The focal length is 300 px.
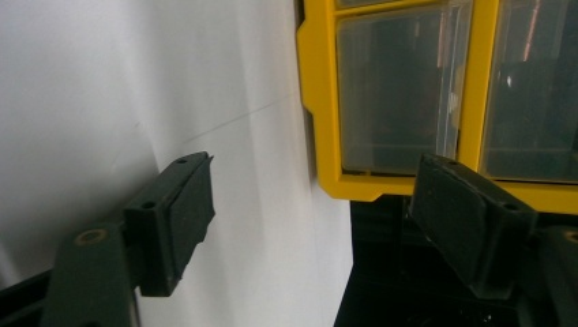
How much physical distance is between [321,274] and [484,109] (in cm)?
19.8

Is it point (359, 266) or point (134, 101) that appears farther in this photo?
point (359, 266)

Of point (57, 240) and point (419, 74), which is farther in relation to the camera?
point (419, 74)

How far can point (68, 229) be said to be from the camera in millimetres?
74

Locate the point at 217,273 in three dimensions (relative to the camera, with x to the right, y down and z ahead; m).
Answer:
(-0.032, 0.049, 0.133)

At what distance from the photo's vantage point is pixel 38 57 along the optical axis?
67 mm

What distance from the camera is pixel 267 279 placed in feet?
0.59

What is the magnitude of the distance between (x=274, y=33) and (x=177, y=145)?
103 millimetres

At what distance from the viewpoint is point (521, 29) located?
0.17 m

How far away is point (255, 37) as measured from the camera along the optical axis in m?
0.15

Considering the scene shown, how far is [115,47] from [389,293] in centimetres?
125.4

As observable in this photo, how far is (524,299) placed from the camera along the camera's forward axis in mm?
68

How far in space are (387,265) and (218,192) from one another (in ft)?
3.98

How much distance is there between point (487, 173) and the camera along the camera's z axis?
0.655 ft

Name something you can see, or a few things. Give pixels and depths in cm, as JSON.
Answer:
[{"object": "organizer", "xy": [409, 102], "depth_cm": 20.2}]

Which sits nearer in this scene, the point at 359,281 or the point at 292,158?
the point at 292,158

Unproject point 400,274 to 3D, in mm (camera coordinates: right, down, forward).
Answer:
(441, 432, 1155)

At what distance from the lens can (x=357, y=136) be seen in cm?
22.5
